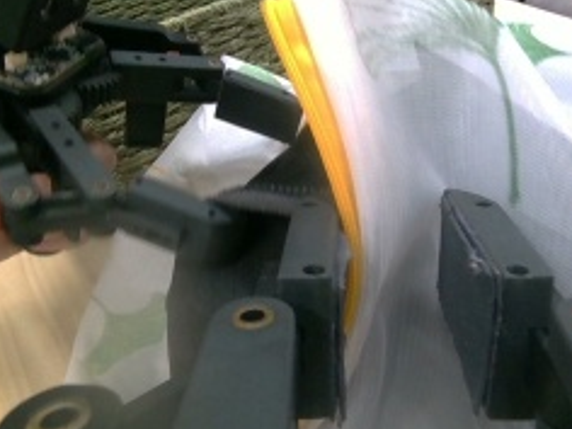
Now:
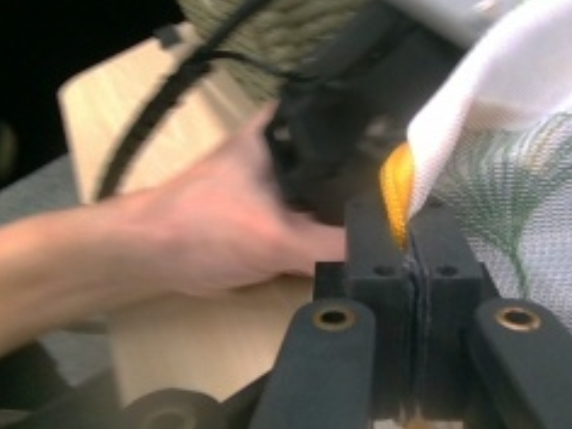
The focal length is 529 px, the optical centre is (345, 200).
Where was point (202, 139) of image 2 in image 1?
hidden
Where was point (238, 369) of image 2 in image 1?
out of view
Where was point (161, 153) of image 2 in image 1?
out of view
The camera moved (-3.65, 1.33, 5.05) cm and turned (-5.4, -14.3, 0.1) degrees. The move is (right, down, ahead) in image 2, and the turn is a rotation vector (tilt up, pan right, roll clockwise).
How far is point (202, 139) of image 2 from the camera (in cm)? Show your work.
In image 1: hidden, so can't triangulate
Depth ≈ 37.3 cm
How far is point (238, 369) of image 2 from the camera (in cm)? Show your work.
In image 1: out of view, so can't triangulate
Depth ≈ 23.6 cm
